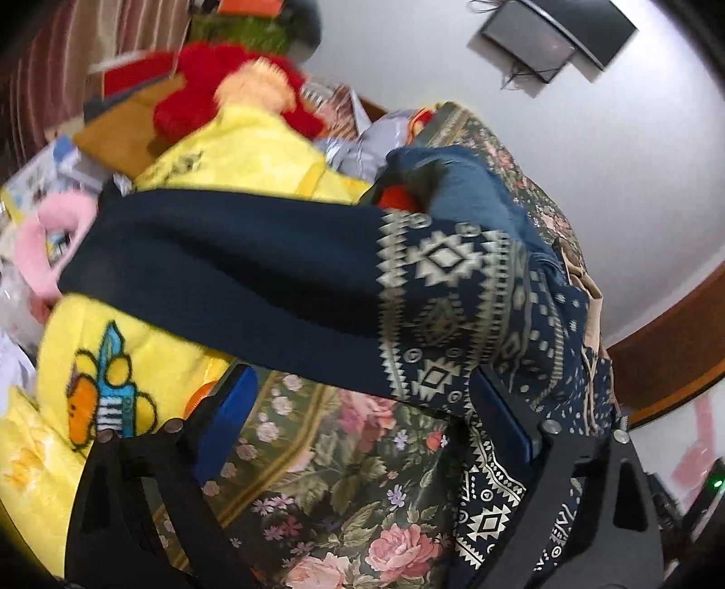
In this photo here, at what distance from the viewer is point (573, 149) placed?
3.269ft

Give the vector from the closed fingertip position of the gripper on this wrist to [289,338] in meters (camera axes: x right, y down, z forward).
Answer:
(-0.044, -0.007, 0.030)

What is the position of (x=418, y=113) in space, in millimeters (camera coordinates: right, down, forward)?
(126, -401, 524)

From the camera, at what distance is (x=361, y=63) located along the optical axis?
42.55 inches

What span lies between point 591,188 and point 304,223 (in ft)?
5.546

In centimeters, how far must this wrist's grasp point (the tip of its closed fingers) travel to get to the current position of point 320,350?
4.5

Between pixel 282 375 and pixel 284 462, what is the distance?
0.050m

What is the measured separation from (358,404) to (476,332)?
88mm

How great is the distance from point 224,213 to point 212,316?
6.4cm

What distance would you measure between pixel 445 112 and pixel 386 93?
3.046 ft

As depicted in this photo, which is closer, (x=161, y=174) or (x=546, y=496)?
(x=546, y=496)

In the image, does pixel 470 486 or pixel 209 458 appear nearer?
pixel 209 458

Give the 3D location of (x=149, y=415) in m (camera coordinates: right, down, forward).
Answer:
(-0.116, 0.067, 0.106)

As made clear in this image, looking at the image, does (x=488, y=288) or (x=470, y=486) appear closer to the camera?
(x=488, y=288)

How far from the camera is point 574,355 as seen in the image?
20.2 cm

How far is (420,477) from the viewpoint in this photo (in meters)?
0.199

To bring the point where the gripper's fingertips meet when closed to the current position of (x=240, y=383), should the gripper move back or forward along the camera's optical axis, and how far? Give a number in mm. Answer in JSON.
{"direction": "back", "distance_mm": 38}

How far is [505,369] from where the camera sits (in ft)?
0.619

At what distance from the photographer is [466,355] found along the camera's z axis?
18.3cm

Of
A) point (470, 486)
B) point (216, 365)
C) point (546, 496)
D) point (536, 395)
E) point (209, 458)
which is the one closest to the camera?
point (546, 496)

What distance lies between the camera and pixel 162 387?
11.5cm

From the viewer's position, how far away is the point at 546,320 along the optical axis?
0.177 meters

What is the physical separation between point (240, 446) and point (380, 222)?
145 millimetres

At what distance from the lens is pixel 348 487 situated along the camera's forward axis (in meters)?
0.140

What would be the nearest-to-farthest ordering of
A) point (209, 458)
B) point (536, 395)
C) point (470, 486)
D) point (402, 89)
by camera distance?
point (209, 458) → point (470, 486) → point (536, 395) → point (402, 89)

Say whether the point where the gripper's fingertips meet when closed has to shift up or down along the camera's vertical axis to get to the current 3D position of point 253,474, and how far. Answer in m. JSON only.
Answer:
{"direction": "down", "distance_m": 0.062}

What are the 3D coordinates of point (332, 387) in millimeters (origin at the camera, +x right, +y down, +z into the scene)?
(-19, 59, 165)
